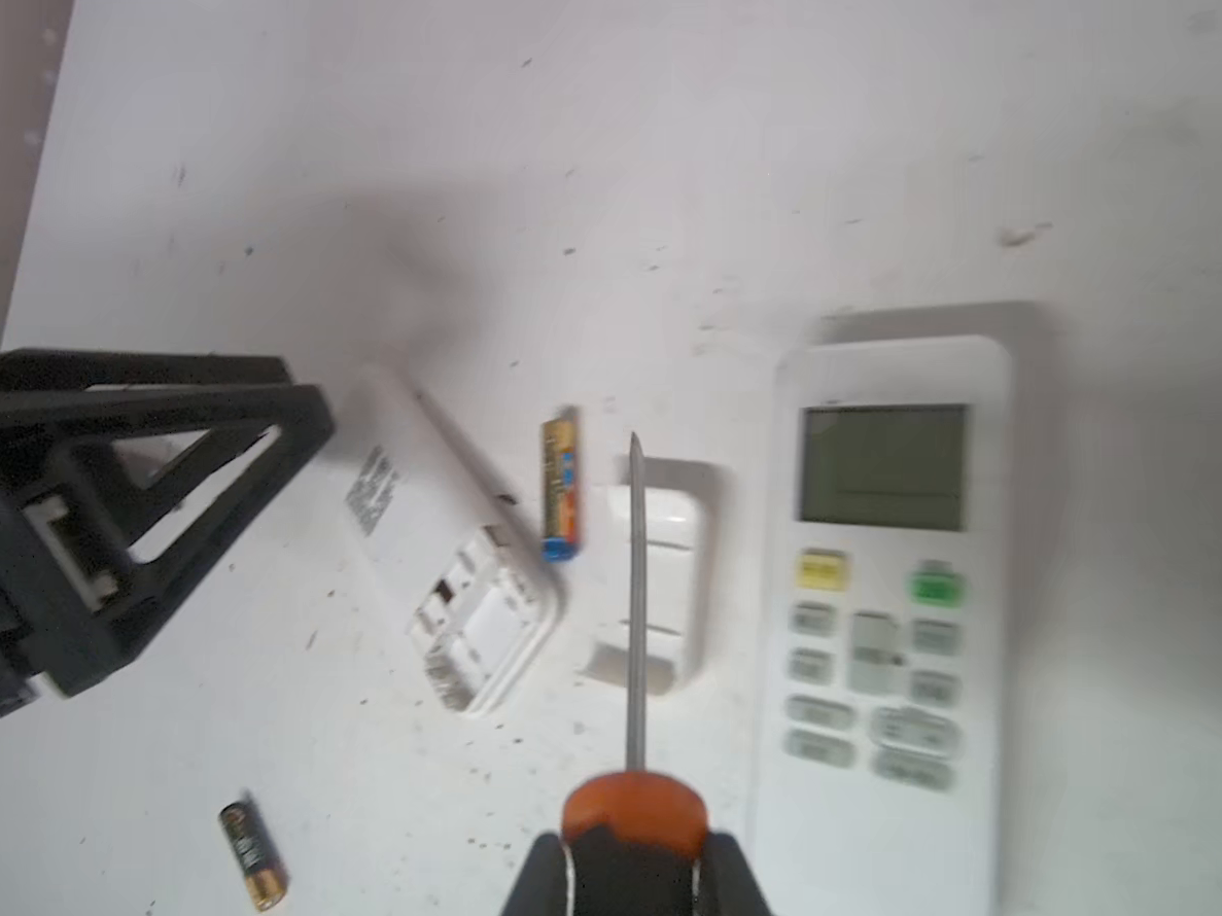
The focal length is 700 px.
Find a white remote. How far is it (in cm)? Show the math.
Pixel: (889, 466)
Edge pixels: (760, 649), (1004, 660)
Apparent span = sqrt((1004 - 760)^2 + (660 - 649)^2) = 244 px
Real span ≈ 5.3 cm
Distance from the camera = focal length * real span / apparent span = 700 * 5.3 / 244 = 15.2 cm
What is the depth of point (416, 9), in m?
0.30
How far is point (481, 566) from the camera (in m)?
0.22
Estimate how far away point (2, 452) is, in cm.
15.4
